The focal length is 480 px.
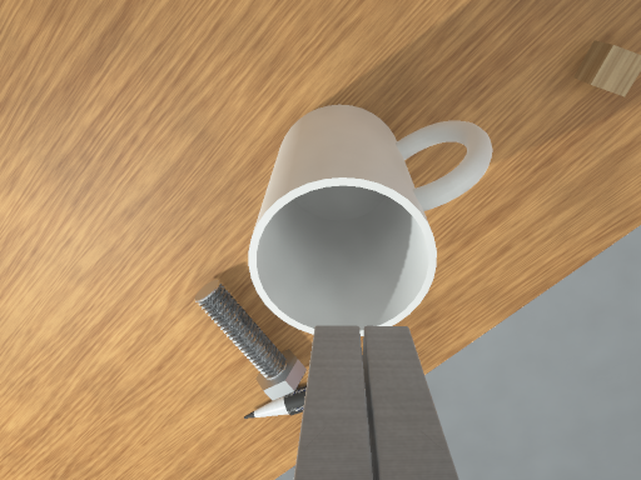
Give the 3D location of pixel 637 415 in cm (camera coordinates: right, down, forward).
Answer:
(103.7, 57.5, 156.0)

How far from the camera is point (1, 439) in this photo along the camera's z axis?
1.312 feet

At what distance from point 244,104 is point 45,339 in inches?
9.10

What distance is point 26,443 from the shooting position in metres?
0.401

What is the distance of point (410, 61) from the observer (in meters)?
0.248

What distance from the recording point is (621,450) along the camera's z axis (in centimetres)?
164.3

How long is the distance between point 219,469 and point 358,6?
375 mm

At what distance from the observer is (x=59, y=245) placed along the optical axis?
307 mm

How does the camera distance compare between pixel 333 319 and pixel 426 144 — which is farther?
pixel 426 144

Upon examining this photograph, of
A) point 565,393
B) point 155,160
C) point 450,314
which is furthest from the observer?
point 565,393

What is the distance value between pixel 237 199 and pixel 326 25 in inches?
4.33

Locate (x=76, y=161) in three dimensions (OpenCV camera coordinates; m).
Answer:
(-0.142, -0.046, 0.279)

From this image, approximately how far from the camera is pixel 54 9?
0.240 m

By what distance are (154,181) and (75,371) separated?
17.7cm

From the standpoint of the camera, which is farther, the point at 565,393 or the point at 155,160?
the point at 565,393

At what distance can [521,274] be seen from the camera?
1.014 ft

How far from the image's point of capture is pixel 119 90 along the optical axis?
0.259 m
